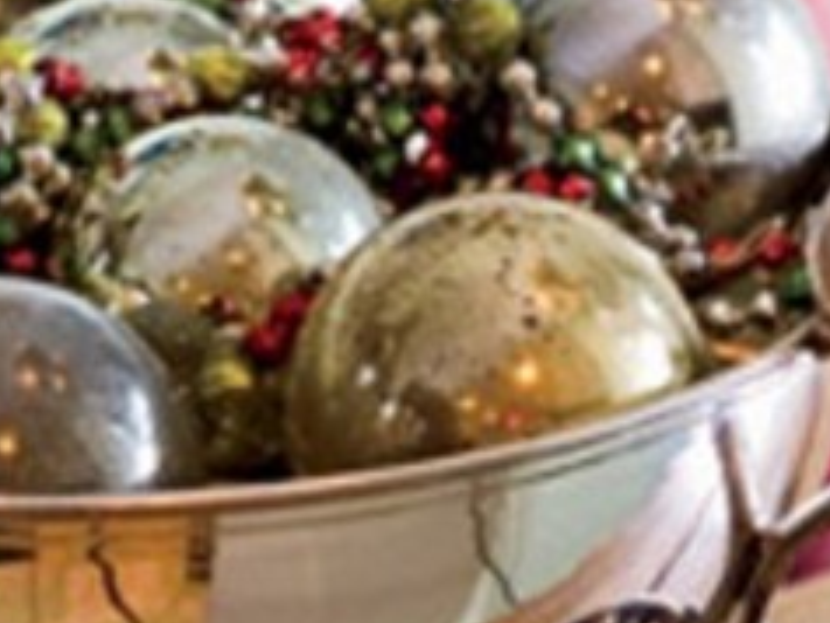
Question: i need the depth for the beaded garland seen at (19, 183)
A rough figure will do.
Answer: ~1.3 metres

